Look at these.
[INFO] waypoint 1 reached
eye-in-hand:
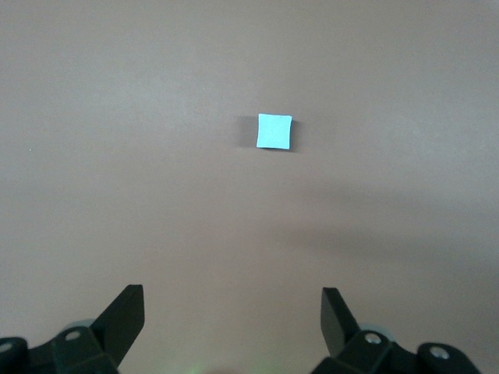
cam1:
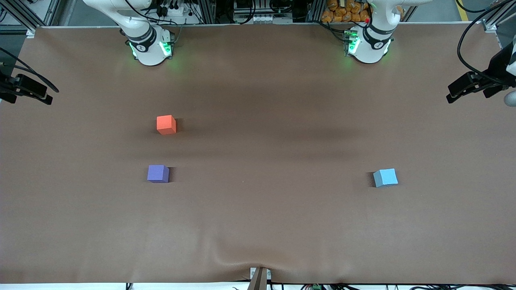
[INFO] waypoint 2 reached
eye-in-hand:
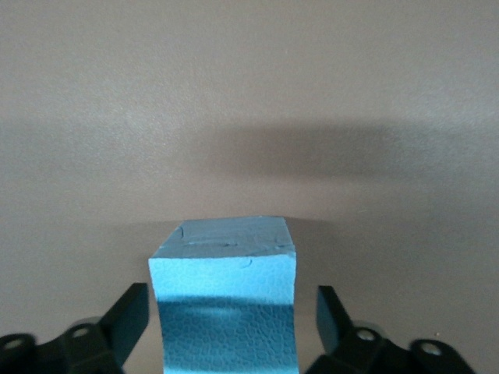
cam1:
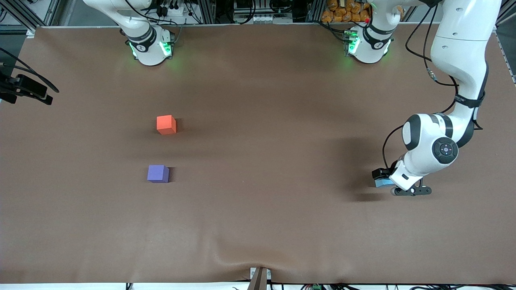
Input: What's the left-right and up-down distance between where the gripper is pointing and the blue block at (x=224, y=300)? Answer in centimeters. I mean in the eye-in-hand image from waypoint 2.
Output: Left: 0.0 centimetres, up: 2.4 centimetres
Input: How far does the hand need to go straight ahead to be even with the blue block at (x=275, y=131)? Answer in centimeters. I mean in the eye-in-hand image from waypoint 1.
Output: 38.7 centimetres
